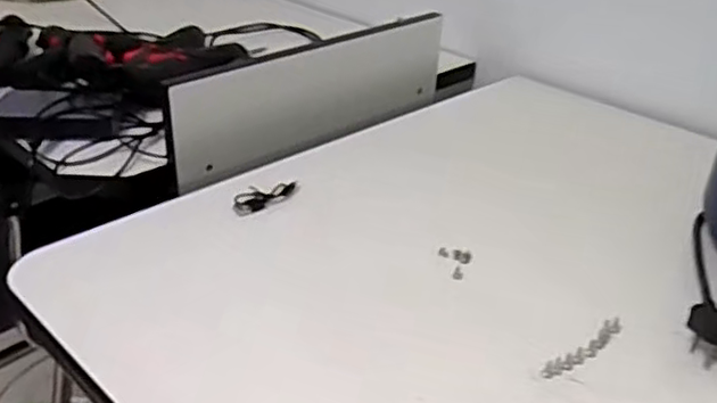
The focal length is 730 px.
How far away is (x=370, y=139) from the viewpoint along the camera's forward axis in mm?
776

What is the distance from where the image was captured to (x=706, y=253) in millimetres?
624

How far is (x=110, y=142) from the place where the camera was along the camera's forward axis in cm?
74.1

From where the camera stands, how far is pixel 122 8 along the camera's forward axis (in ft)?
3.696

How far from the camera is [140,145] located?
747mm

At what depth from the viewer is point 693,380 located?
0.478 metres

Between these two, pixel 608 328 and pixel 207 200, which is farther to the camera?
pixel 207 200

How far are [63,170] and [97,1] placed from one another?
506 millimetres

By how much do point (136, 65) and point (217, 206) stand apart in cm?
29.1

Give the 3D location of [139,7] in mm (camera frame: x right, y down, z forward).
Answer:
(-345, -306, 1148)

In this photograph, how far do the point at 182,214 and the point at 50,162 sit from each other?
0.171 m

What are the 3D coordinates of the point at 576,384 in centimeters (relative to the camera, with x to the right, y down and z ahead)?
(14.1, 11.8, 47.2)

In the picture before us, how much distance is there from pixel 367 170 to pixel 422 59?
0.261 meters

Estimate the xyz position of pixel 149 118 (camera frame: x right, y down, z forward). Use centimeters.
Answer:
(-23.2, -9.2, 81.2)

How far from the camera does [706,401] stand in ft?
1.513

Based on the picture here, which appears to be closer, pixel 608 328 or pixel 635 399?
pixel 635 399

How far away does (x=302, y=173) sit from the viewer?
0.695 meters

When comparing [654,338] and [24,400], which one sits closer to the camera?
[654,338]

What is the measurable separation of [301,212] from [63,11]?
2.043 feet

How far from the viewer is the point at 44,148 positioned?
0.729 meters

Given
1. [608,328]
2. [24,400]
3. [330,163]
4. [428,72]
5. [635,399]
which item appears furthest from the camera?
[24,400]

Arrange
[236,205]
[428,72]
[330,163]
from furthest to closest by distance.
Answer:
[428,72], [330,163], [236,205]

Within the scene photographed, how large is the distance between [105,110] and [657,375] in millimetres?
579
